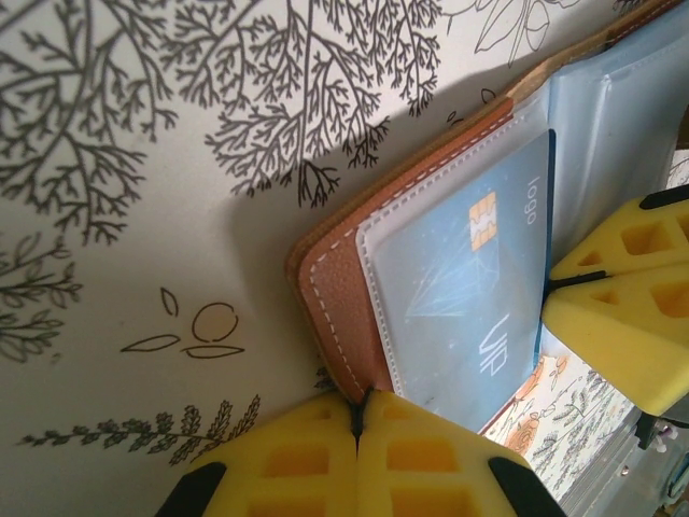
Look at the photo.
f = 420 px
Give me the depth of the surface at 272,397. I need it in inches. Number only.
3.1
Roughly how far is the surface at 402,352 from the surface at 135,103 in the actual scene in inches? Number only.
2.5
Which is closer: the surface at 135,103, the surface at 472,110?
surface at 135,103
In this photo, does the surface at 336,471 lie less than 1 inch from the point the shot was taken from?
No.
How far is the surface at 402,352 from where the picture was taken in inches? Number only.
3.4
